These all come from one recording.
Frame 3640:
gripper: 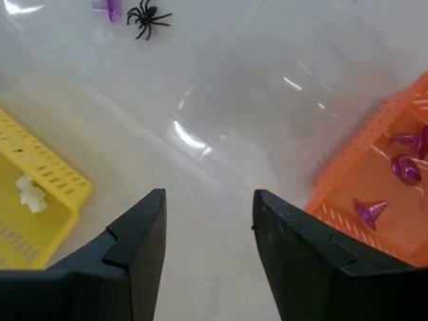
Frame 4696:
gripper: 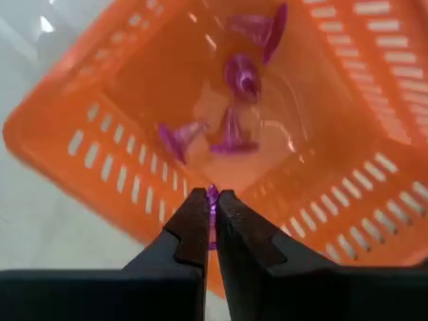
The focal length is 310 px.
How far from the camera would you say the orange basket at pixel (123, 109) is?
13.5 cm
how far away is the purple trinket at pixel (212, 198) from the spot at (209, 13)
7.6 cm
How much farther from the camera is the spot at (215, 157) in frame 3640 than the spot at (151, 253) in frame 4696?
18.3 cm
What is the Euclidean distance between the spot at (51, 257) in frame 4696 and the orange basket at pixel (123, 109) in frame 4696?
10.0 cm
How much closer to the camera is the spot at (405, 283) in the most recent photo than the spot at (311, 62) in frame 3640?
18.5 cm
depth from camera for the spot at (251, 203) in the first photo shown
25.2 cm
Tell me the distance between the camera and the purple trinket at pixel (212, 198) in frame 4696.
10.0 cm
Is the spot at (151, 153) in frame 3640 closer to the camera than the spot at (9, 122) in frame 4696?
no
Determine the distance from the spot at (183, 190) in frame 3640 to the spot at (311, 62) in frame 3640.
13.7 cm
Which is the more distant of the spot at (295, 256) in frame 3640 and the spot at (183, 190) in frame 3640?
the spot at (183, 190) in frame 3640
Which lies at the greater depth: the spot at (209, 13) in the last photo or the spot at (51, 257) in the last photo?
the spot at (51, 257) in the last photo
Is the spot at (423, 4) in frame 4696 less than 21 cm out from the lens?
yes
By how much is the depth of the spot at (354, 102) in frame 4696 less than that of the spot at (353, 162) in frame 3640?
2.6 cm
